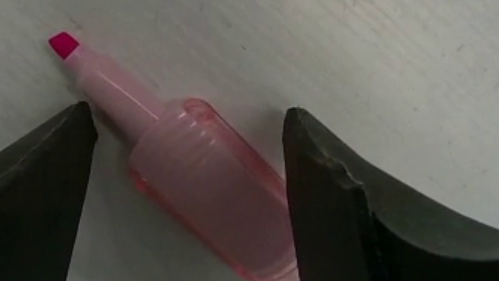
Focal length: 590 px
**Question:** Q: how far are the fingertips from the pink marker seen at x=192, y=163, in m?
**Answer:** 0.011 m.

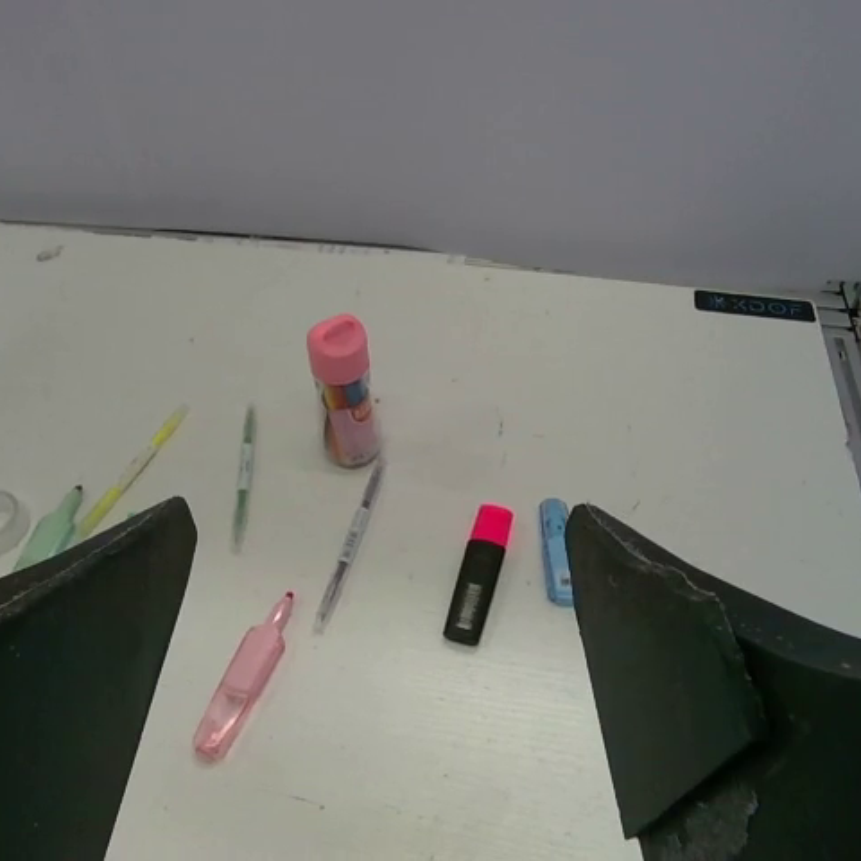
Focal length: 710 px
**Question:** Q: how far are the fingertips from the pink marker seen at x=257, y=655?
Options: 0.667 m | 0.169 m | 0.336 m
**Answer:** 0.336 m

